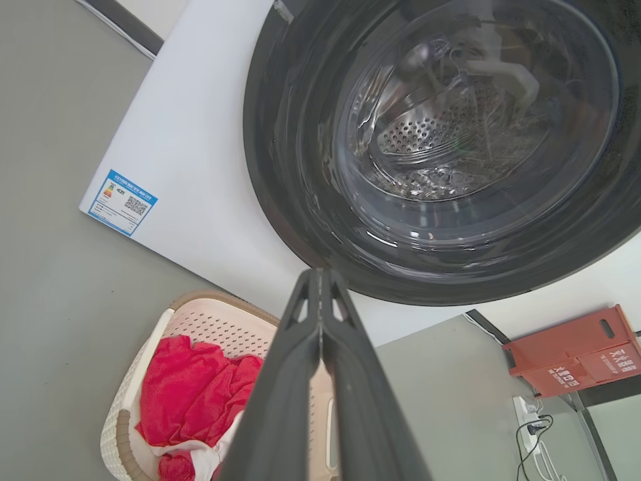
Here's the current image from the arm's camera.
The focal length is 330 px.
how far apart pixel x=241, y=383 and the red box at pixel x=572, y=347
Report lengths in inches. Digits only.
48
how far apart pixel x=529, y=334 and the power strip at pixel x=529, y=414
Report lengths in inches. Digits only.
11
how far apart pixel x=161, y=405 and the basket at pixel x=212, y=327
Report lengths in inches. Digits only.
4
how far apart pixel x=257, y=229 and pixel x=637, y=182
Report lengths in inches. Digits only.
17
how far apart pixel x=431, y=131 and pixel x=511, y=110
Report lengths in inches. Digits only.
3
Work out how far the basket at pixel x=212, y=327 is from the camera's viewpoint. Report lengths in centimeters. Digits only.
44
